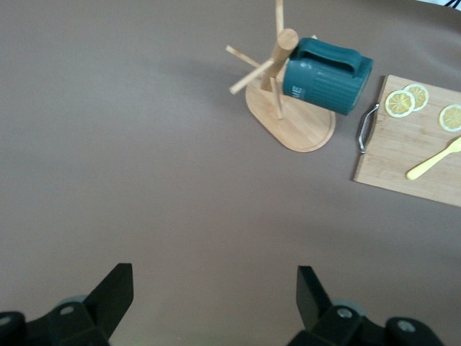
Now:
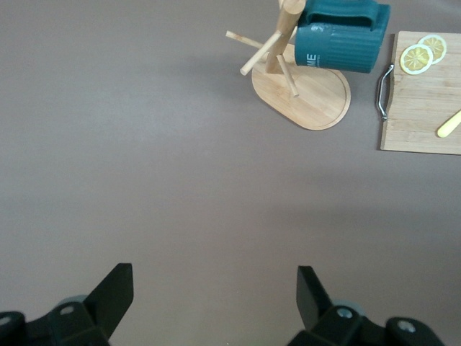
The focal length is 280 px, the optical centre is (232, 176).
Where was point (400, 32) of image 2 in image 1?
[390, 76]
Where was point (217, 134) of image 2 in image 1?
[203, 138]
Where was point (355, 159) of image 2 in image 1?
[329, 185]
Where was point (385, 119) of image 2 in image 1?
[363, 153]
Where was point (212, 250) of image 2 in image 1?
[180, 247]
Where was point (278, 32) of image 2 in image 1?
[272, 59]
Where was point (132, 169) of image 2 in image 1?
[115, 156]
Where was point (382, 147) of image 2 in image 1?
[356, 179]
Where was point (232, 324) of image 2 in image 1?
[186, 320]
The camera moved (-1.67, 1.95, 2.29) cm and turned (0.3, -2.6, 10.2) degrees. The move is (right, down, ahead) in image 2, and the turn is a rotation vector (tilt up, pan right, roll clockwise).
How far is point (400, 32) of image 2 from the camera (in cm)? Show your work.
Match in image 1: (390, 76)
Lens distortion: small
Corrected for the turn = (390, 76) rotated by (-0.3, 2.6, -10.2) degrees = (386, 47)
Parallax in y = 47 - 32 = 15 px
Pixels from centre = 47 - 176 = -129 px
Depth = (focal length × move down - pixels from centre × move ahead) / parallax = (280 × 1.95 - (-129) × 2.29) / 15 = (546 - (-295.41)) / 15 = 841.41 / 15 = 56.1 cm
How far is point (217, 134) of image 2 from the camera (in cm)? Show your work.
Match in image 1: (203, 138)
Lens distortion: small
Corrected for the turn = (203, 138) rotated by (-0.3, 2.6, -10.2) degrees = (210, 144)
Parallax in y = 144 - 134 = 10 px
Pixels from centre = 144 - 176 = -32 px
Depth = (focal length × move down - pixels from centre × move ahead) / parallax = (280 × 1.95 - (-32) × 2.29) / 10 = (546 - (-73.28)) / 10 = 619.28 / 10 = 61.9 cm
